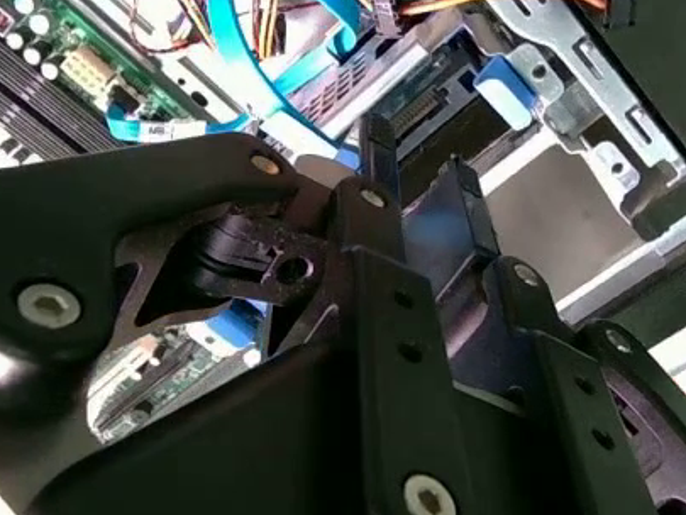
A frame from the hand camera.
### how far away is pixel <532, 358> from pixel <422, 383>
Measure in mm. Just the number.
26

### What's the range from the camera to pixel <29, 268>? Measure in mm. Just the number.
73

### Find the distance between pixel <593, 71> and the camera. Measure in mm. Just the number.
149

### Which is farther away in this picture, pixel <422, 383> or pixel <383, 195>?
pixel <383, 195>

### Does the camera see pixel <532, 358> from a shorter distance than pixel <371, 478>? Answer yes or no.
no

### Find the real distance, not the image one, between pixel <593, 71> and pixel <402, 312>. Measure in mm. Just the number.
92

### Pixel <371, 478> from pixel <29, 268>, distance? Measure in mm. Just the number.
43

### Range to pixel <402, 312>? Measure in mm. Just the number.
90

